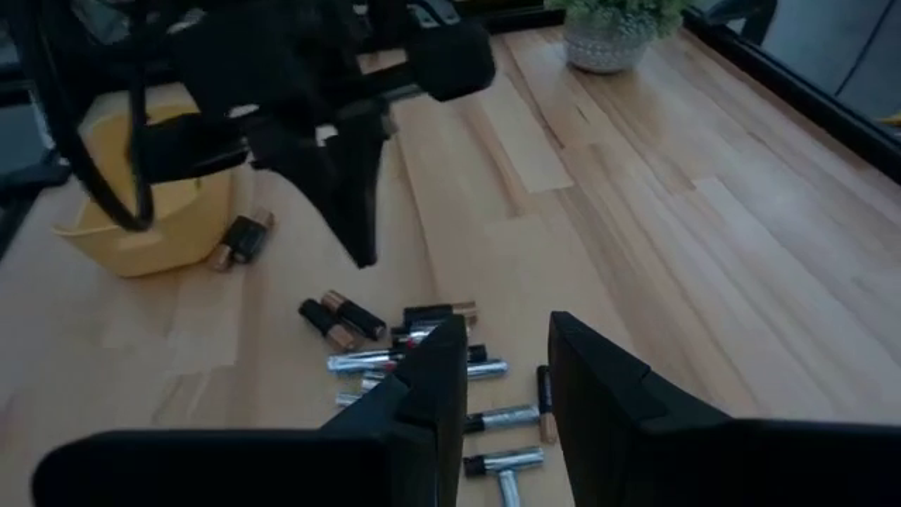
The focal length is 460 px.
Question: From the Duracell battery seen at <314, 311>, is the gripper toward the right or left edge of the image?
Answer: Right.

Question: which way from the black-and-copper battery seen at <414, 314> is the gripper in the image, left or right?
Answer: Right.

